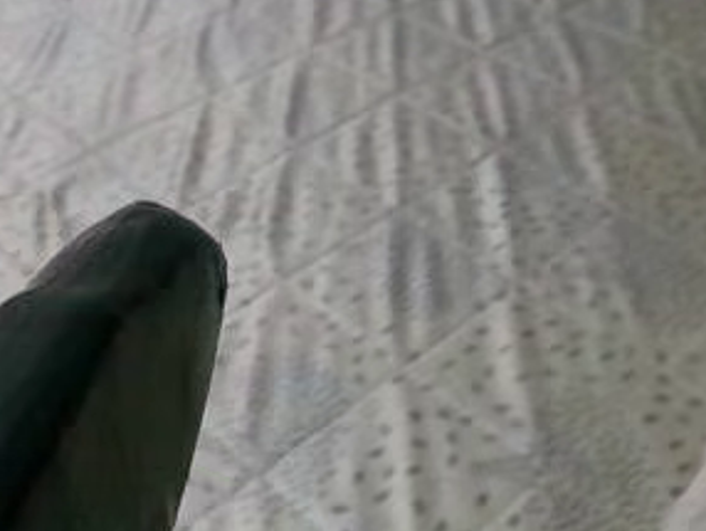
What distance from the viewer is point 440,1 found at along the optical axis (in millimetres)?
855

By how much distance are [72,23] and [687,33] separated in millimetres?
511

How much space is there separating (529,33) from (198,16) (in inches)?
10.93

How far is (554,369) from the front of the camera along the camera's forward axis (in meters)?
0.56

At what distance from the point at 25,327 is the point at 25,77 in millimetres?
771

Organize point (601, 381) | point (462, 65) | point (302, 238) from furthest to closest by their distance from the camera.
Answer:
point (462, 65) → point (302, 238) → point (601, 381)

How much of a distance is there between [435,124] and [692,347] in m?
0.26

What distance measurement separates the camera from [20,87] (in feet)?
2.59

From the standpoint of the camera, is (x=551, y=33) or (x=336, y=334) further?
(x=551, y=33)

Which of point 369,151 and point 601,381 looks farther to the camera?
point 369,151

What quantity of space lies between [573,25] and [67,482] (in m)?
0.81

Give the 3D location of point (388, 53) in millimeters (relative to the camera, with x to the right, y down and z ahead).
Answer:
(29, -170, 799)

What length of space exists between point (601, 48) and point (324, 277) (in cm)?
33.4

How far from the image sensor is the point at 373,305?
0.60 metres

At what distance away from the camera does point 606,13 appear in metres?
0.83

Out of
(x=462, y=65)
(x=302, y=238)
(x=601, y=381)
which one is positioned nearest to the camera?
(x=601, y=381)

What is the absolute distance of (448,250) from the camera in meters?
0.63

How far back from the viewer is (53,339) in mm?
73

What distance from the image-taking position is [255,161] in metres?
0.70

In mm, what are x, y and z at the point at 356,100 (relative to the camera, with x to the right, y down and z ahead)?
(3, -124, 752)

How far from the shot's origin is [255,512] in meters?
0.51

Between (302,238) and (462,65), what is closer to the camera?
(302,238)

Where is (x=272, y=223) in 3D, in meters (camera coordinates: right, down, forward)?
(-0.051, -0.027, 0.656)
